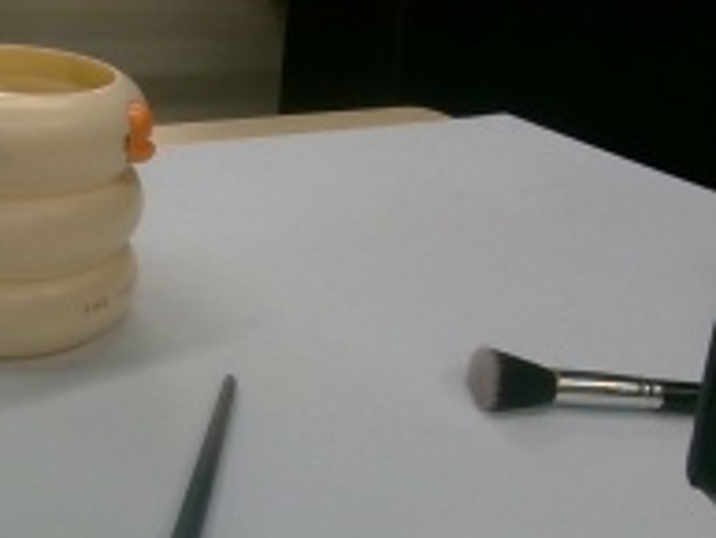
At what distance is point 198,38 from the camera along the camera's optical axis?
73.31 inches

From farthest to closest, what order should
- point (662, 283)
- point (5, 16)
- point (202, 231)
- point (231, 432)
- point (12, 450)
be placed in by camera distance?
1. point (5, 16)
2. point (662, 283)
3. point (202, 231)
4. point (231, 432)
5. point (12, 450)

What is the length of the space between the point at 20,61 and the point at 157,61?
1.571m

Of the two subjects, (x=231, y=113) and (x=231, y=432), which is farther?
(x=231, y=113)

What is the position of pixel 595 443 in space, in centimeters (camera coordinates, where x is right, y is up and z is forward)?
(8.6, -6.5, 31.5)

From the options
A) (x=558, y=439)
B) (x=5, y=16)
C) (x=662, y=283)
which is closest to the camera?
(x=558, y=439)

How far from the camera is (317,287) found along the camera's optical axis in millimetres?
387

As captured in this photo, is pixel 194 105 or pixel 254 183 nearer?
pixel 254 183

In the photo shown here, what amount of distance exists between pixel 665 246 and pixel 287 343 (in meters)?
0.288

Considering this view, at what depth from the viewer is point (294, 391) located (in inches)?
11.97

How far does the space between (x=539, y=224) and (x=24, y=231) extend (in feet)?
1.128

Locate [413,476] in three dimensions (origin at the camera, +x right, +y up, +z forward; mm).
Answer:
(18, -70, 274)

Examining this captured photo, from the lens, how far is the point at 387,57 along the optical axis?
1.651 meters

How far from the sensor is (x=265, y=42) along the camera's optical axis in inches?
79.31

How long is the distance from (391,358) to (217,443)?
10.1 cm

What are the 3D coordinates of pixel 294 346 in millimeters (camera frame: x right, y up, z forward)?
(-27, -32, 334)

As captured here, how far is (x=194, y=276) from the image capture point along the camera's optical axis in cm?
37.3

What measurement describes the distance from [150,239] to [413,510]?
0.685 feet

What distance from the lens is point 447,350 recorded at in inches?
14.05

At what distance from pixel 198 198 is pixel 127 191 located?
0.552ft

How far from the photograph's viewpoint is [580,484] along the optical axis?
0.290m

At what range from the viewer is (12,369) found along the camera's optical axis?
279 mm

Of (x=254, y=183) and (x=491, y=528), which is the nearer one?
(x=491, y=528)
